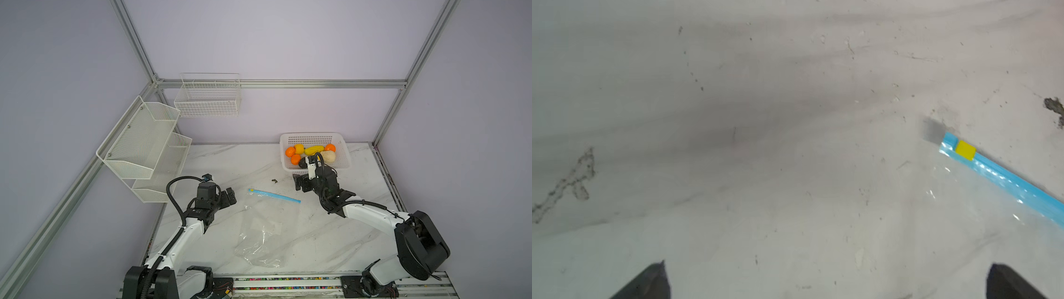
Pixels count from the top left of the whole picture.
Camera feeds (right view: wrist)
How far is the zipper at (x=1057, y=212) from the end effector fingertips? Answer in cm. 24.3cm
